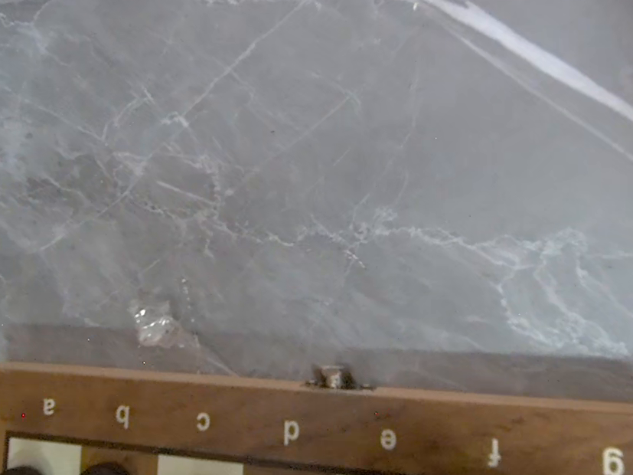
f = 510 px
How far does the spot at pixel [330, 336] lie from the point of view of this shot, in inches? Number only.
5.9
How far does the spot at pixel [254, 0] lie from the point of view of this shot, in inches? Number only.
6.6
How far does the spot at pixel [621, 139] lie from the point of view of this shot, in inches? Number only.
5.2
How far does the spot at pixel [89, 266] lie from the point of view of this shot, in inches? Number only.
6.9
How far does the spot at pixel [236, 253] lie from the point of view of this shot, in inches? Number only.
6.3
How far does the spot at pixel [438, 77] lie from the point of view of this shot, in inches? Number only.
5.8
